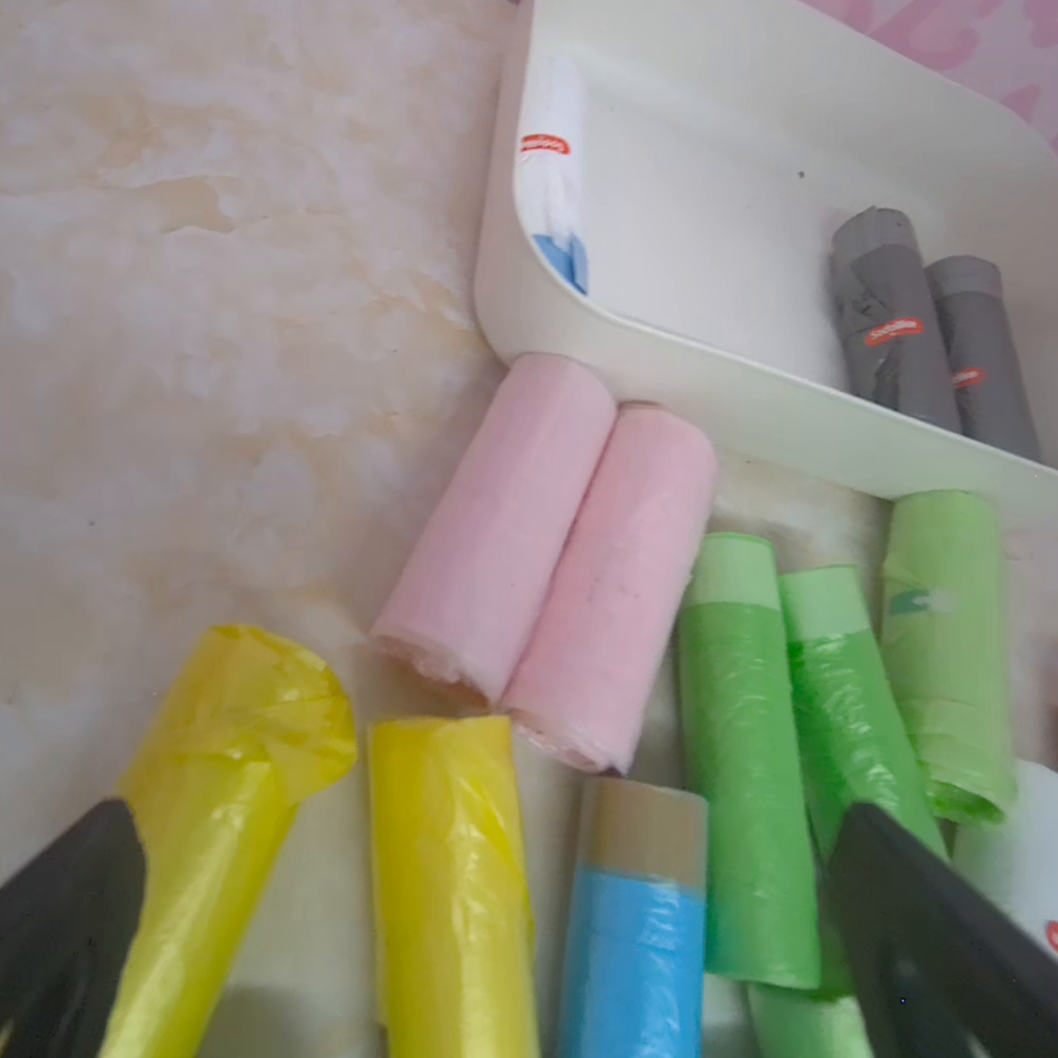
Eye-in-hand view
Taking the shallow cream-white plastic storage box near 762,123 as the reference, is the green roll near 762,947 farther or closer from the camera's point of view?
closer
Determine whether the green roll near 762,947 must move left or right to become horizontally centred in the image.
left
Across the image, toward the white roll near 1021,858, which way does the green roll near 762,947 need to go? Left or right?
right
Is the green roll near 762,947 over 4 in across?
no
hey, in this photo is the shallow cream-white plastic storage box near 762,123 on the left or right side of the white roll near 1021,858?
left
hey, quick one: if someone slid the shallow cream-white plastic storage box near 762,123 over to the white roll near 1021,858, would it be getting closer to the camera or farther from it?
closer
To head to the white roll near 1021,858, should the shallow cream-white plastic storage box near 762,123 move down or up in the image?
down
